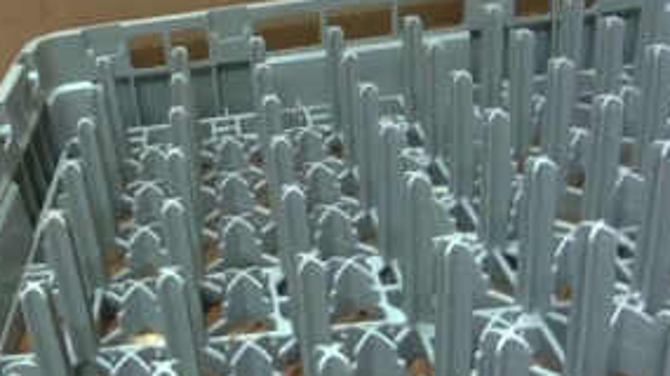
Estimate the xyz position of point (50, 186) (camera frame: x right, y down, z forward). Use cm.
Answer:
(-19.6, 0.0, 50.3)

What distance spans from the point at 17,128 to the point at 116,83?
12.0 centimetres

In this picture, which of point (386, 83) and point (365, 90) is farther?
point (386, 83)

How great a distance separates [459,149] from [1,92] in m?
0.284

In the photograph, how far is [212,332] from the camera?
0.375m

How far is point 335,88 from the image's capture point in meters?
0.577

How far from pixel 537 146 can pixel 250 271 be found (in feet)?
0.732

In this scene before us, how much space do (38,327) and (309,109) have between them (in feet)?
1.081

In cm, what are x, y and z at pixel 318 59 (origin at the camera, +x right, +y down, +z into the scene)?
(-1.4, -9.6, 58.0)

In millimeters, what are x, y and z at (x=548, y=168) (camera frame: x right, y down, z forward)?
(88, -9, 351)

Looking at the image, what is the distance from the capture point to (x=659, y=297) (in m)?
0.394

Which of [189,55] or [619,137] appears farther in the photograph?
[189,55]

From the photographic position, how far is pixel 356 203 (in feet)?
1.564

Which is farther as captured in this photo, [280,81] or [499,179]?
[280,81]

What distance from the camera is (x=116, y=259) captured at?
44.8cm

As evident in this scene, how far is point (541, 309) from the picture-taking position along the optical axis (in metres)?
0.382

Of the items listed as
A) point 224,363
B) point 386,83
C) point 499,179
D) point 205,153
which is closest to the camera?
point 224,363

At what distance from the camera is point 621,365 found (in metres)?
0.343

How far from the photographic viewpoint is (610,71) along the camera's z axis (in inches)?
23.05

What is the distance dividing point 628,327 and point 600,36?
31.6 centimetres

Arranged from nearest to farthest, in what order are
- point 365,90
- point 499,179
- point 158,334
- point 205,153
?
point 158,334
point 499,179
point 365,90
point 205,153

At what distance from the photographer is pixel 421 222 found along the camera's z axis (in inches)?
14.64

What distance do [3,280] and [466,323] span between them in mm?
234
